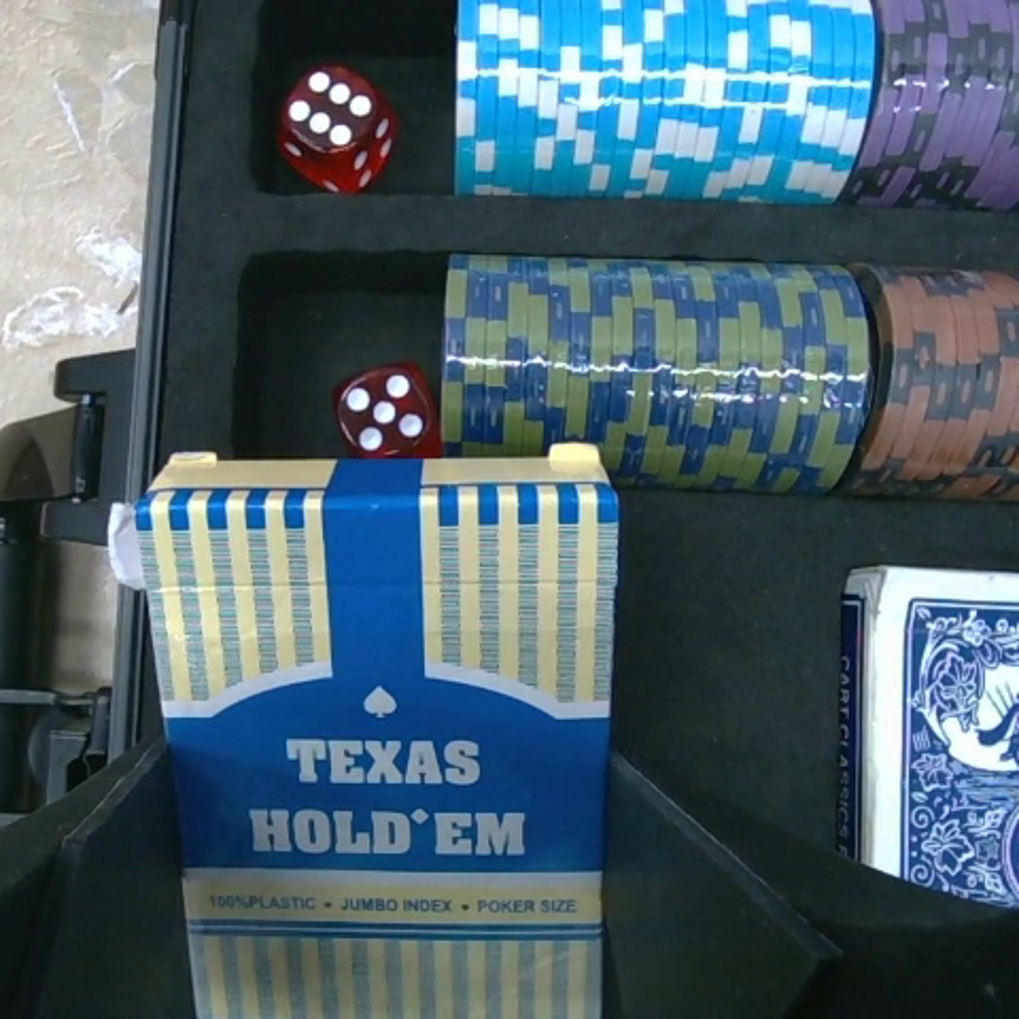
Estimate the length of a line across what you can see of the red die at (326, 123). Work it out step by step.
Physical span ≈ 2.2 cm
Edges: (287, 102), (388, 157)
Span in the image = √((388 - 287)² + (157 - 102)²) = 115 px
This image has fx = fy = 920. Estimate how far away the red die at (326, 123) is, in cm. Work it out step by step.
Depth = focal length × physical span / span in the image = 920 × 2.2 / 115 = 17.6 cm
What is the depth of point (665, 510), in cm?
15.9
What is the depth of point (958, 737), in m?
0.147
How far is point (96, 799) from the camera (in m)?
0.105
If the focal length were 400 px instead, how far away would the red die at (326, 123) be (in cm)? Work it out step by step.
Depth = focal length × physical span / span in the image = 400 × 2.2 / 115 = 7.7 cm
